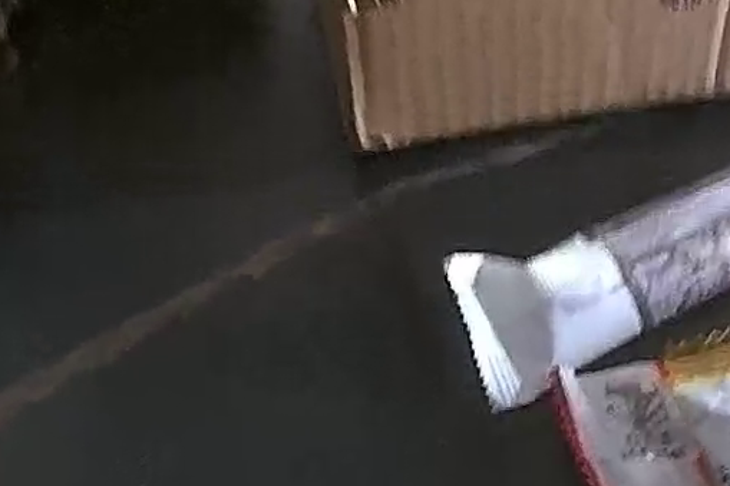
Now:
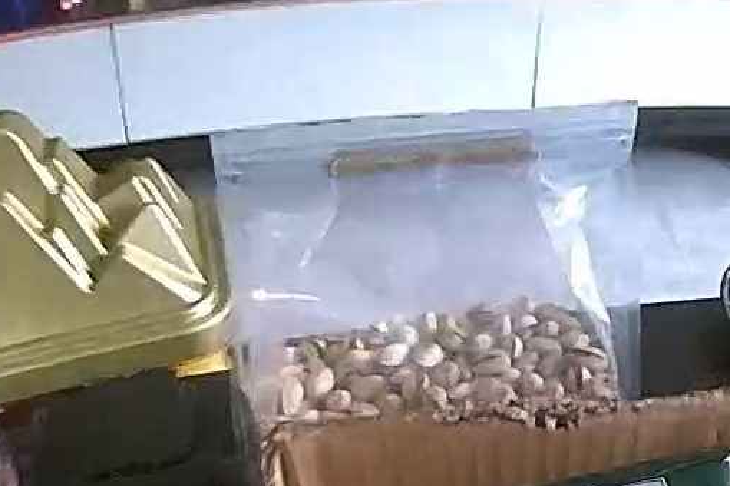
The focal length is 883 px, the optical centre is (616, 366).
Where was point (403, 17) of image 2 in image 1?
out of view
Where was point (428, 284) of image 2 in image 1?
out of view
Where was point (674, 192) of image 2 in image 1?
out of view
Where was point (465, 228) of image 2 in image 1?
out of view
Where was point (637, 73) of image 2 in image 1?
out of view
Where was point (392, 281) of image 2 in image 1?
out of view
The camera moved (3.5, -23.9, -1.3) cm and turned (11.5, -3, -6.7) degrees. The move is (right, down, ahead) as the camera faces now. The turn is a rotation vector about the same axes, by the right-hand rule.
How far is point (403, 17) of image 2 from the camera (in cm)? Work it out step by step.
Same point in image 1: out of view, so can't triangulate
Depth ≈ 118.4 cm
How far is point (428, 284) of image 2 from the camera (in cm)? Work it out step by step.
Same point in image 1: out of view, so can't triangulate
Depth ≈ 43.5 cm
